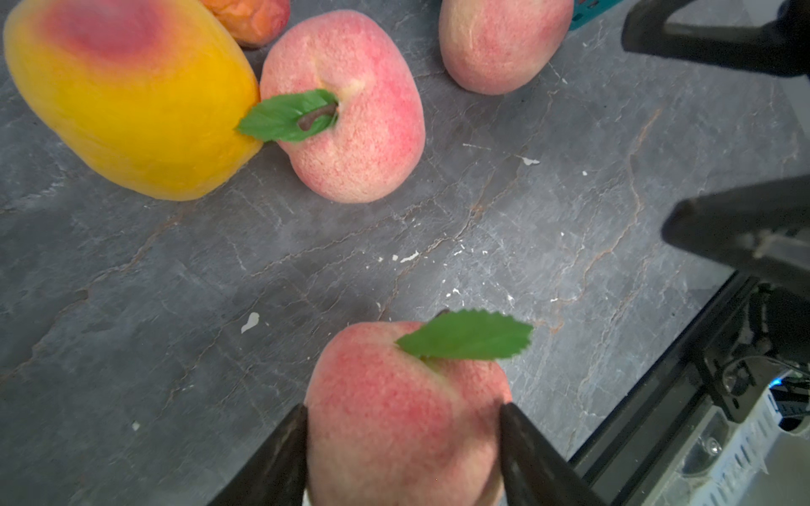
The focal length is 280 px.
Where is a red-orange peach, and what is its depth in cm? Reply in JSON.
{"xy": [499, 37], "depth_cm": 15.9}
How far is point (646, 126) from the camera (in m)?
0.269
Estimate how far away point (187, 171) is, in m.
0.119
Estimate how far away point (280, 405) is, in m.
0.154
